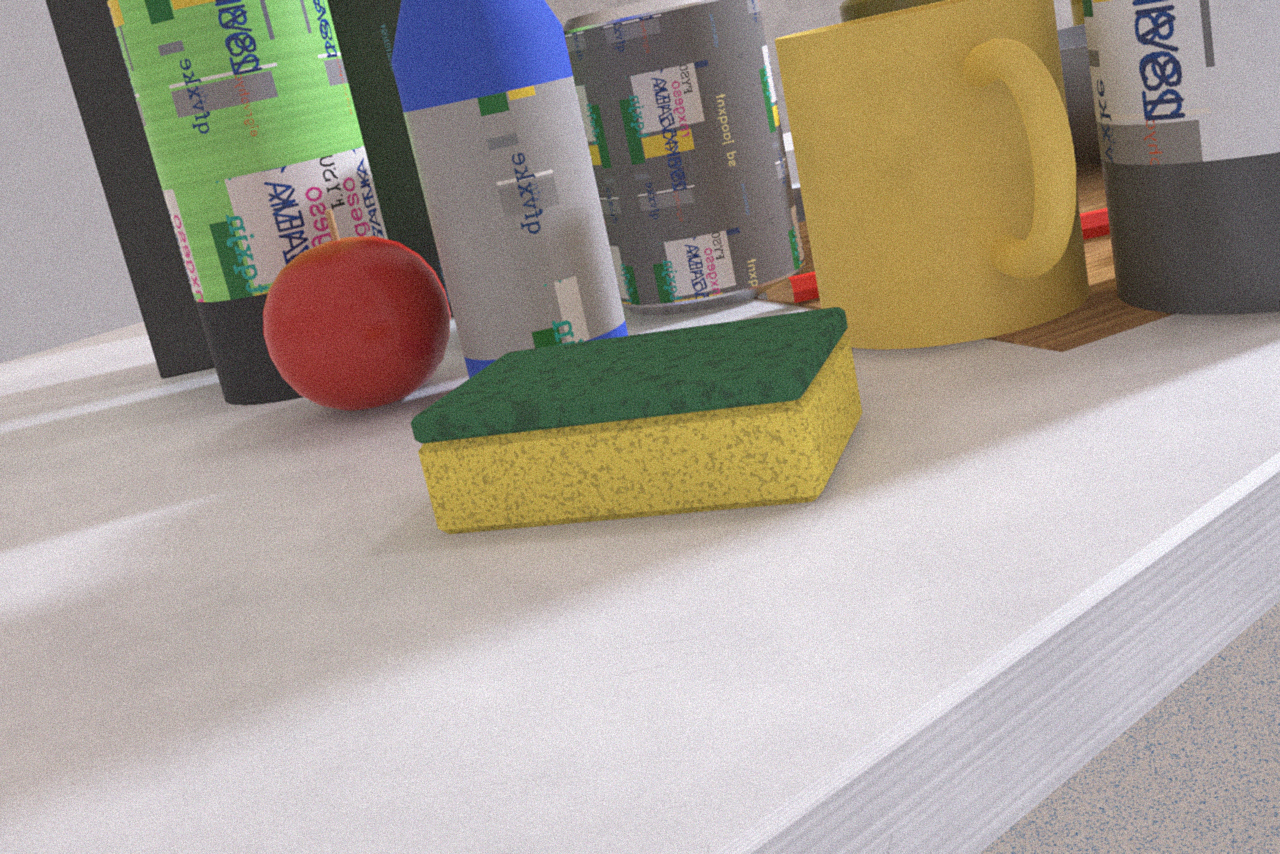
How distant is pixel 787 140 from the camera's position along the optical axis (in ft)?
3.644

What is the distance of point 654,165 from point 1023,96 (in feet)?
0.579

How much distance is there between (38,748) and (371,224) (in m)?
0.303

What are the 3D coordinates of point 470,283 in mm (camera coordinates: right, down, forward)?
(-52, -44, 428)

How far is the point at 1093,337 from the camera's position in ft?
1.209

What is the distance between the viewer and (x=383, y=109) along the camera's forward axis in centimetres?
59.5

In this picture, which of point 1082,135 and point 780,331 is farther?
point 1082,135

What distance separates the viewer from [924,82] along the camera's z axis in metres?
0.373

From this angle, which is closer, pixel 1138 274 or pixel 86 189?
pixel 1138 274

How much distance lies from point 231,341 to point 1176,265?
0.326m

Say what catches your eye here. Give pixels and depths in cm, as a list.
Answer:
- sponge (644,425): 29.9 cm
- mug (937,171): 37.9 cm

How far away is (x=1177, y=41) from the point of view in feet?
1.144

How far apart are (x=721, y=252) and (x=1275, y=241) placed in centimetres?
20.1

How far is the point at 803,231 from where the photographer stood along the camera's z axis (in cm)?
64.2

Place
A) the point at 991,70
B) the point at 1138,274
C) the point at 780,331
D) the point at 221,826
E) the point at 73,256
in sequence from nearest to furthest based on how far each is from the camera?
1. the point at 221,826
2. the point at 780,331
3. the point at 991,70
4. the point at 1138,274
5. the point at 73,256

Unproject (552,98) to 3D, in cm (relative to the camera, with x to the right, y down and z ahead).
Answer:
(-2.6, -9.7, 41.7)

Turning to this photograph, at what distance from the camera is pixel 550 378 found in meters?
0.327

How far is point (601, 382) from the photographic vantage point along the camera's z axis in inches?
12.31
